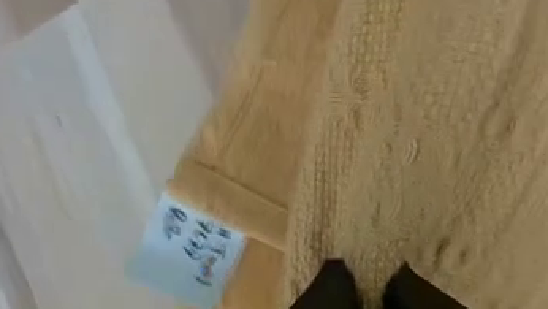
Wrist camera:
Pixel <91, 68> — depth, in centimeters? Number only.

22

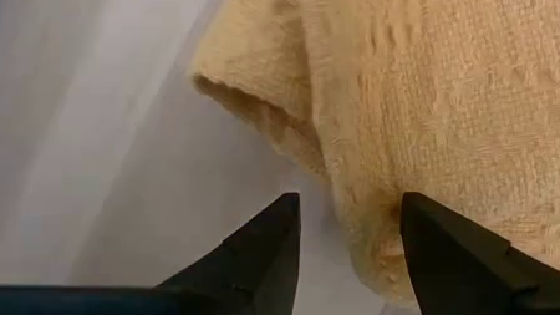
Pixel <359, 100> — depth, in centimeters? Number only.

11

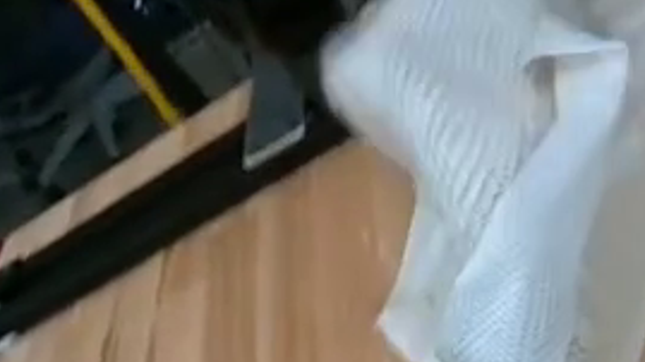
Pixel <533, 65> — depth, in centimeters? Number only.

13

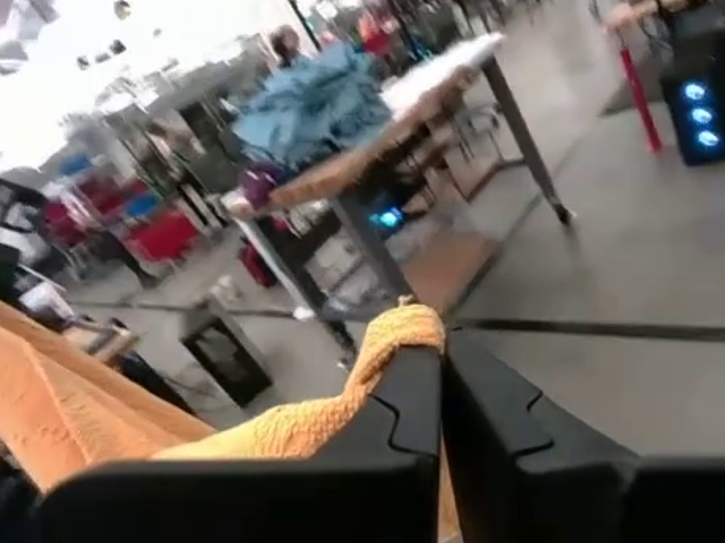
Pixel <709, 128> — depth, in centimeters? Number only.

222

